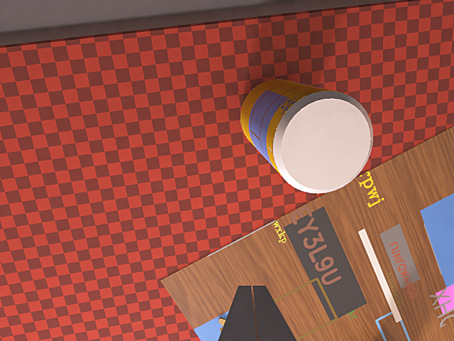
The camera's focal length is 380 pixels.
- What distance is the can at (x=308, y=133) from the robot's fingertips? (Unit: centimeters) Answer in a sentence.
- The straight-line distance between the gripper tips and the can at (x=308, y=133) is 11.6cm.
- What distance is point (x=312, y=123) from the robot's fingertips? (Unit: centimeters) Answer in a sentence.
- The straight-line distance between the gripper tips and point (x=312, y=123) is 12.0cm.
- What distance is point (x=255, y=206) from the robot's fingertips? (Unit: centimeters) Answer in a sentence.
- The straight-line distance between the gripper tips and point (x=255, y=206) is 22.8cm.
- What distance is point (x=174, y=94) from the robot's fingertips? (Unit: centimeters) Answer in a sentence.
- The straight-line distance between the gripper tips and point (x=174, y=94) is 22.4cm.
